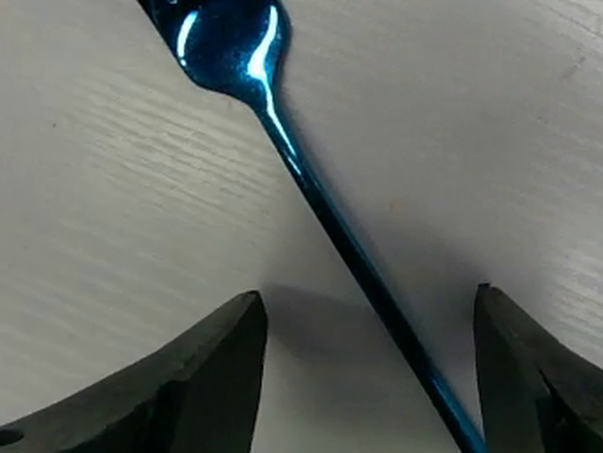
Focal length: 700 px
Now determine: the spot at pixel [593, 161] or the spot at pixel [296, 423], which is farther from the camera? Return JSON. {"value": "spot at pixel [296, 423]"}
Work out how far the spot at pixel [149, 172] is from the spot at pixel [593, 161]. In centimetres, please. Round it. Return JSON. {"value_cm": 9}
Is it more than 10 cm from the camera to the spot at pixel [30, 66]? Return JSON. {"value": true}
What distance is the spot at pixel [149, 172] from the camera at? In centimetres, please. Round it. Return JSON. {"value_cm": 15}
